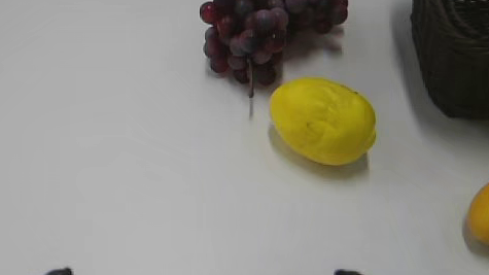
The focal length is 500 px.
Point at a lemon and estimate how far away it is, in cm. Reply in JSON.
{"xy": [323, 121], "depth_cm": 37.8}
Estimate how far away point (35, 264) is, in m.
0.38
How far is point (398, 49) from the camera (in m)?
0.51
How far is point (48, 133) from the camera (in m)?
0.45
